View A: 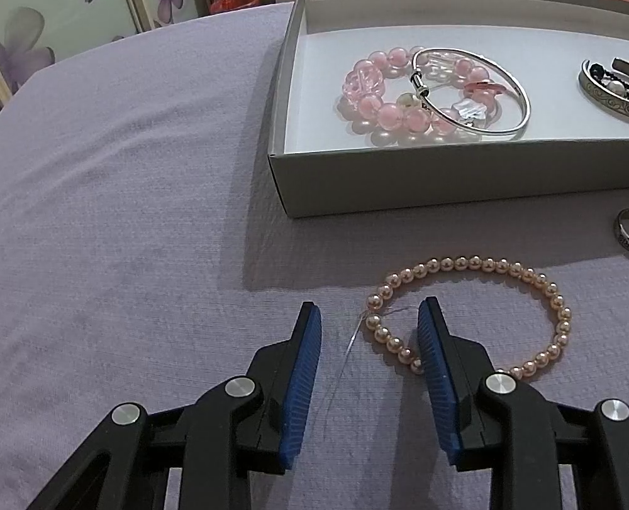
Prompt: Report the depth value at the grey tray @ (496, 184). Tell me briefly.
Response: About 13.8 centimetres from the camera.

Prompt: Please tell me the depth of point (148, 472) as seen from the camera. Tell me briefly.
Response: Roughly 6.6 centimetres.

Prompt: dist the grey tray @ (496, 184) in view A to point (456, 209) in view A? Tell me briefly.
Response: They're about 2.0 centimetres apart.

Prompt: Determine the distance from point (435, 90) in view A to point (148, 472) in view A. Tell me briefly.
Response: approx 21.2 centimetres

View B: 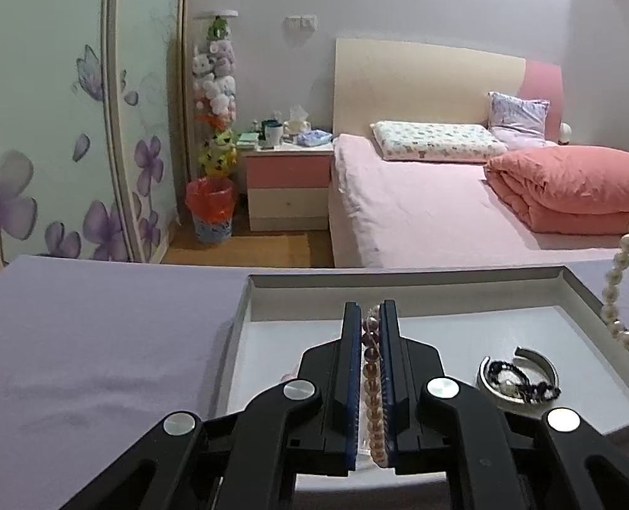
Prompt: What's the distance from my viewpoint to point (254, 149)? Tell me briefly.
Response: Point (254, 149) sits about 189.9 centimetres away.

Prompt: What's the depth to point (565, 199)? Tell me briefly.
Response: 105.1 centimetres or so.

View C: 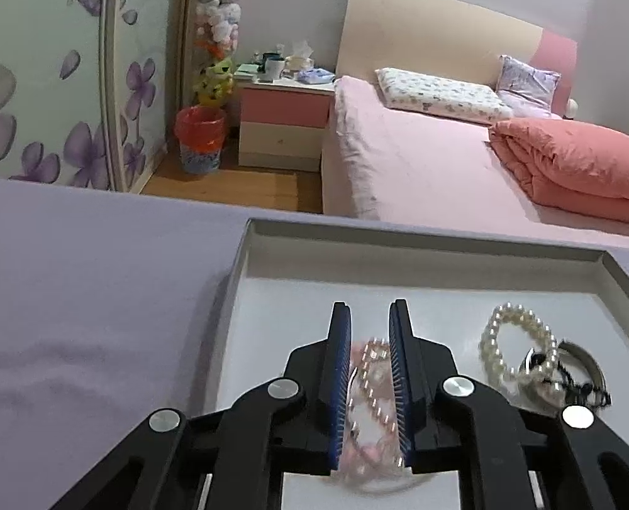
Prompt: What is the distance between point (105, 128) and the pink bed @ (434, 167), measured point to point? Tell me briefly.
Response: roughly 122.2 centimetres

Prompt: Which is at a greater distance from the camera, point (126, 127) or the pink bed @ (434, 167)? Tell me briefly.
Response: point (126, 127)

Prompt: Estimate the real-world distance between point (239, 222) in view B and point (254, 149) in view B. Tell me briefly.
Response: 47.2 centimetres or so.

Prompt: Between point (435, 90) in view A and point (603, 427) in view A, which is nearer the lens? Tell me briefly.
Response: Point (603, 427) in view A is nearer.

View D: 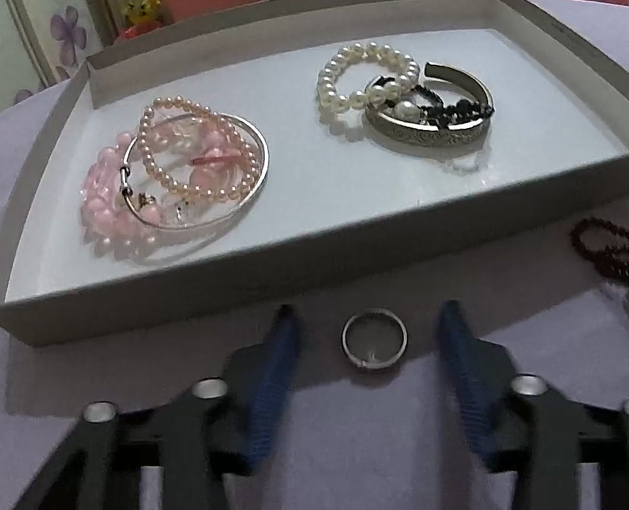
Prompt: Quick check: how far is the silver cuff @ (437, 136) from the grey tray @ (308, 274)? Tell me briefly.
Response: They're about 9.2 centimetres apart.

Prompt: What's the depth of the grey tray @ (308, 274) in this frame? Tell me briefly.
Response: 12.6 centimetres, roughly.

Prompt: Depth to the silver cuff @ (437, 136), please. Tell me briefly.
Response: Depth: 16.5 centimetres.

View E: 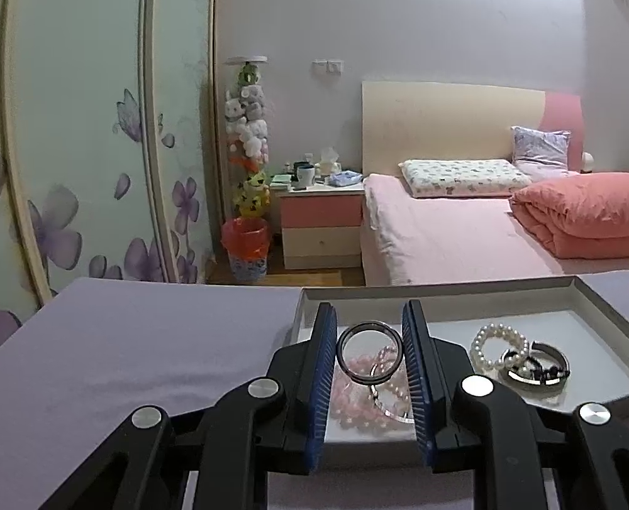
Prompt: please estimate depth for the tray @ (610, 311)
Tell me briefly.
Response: 31.9 centimetres from the camera.

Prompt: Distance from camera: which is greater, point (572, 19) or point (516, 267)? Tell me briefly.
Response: Point (572, 19) is more distant.

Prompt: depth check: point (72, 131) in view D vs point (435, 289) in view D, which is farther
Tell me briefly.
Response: That would be point (72, 131) in view D.

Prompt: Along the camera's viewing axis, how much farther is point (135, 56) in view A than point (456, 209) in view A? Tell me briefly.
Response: It's 14.4 centimetres farther away.

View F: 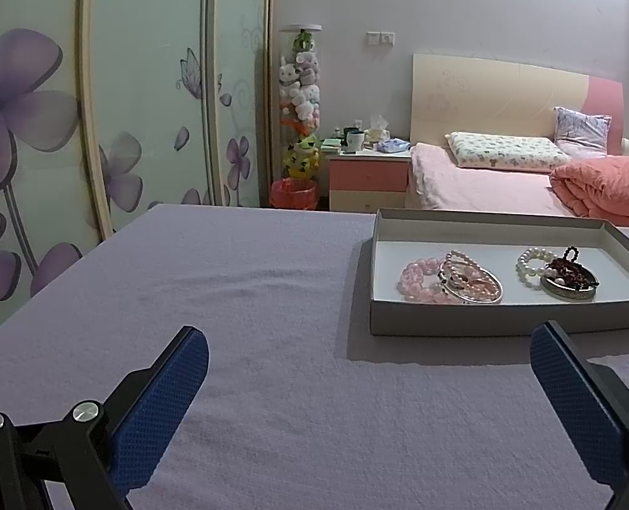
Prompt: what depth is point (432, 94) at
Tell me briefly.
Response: Around 206.9 centimetres.

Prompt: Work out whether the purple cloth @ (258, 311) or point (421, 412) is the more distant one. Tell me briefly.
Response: Farther: the purple cloth @ (258, 311)

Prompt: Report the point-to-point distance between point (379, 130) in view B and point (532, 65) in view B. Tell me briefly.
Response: Just about 112.1 centimetres.

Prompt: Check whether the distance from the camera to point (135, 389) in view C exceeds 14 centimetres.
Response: Yep.

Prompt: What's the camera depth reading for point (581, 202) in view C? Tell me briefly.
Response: Looks like 105.9 centimetres.

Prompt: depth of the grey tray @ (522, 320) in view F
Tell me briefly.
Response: 28.4 centimetres, roughly.

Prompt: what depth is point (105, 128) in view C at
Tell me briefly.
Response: 128.2 centimetres, roughly.

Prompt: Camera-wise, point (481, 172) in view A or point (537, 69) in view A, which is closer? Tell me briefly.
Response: Point (481, 172) in view A is the nearer one.

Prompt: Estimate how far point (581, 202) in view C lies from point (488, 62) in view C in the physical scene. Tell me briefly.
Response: They're about 122.4 centimetres apart.

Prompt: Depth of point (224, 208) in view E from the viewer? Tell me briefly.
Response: Roughly 234.4 centimetres from the viewpoint.

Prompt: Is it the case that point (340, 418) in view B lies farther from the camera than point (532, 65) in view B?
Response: Nope.

